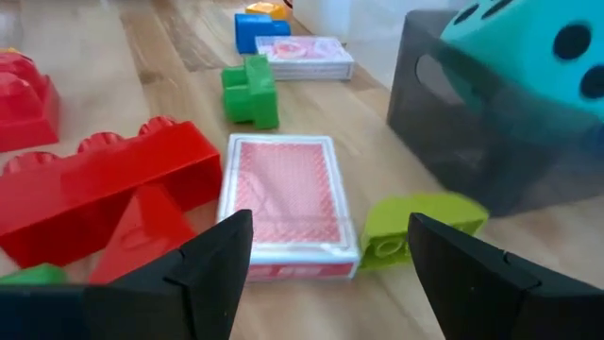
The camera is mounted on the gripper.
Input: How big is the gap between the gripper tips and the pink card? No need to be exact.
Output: ~6 cm
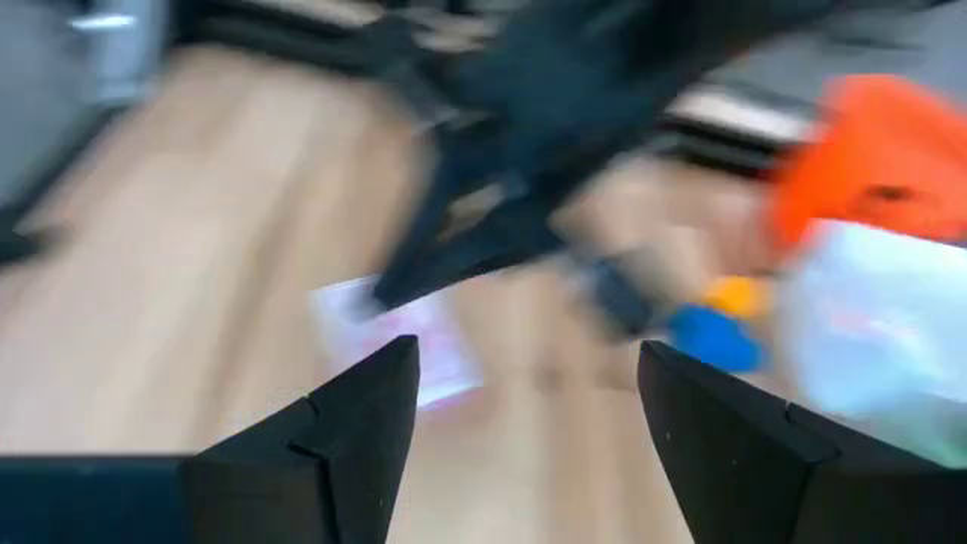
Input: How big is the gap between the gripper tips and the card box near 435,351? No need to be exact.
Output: ~19 cm
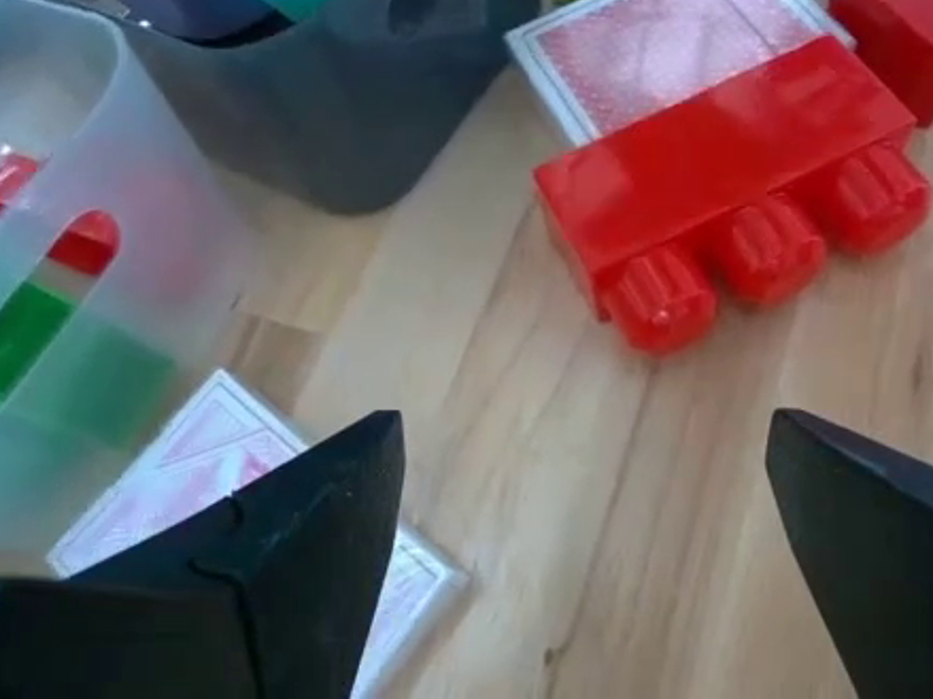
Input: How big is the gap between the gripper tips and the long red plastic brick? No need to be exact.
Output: ~10 cm
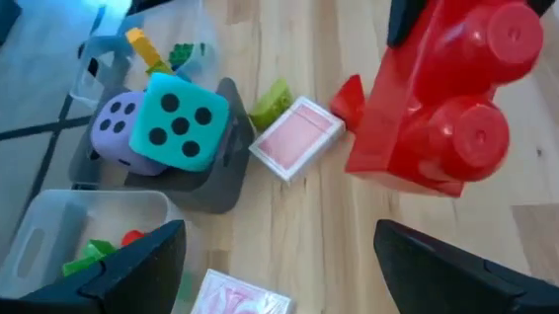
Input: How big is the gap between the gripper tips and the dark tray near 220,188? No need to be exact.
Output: ~22 cm
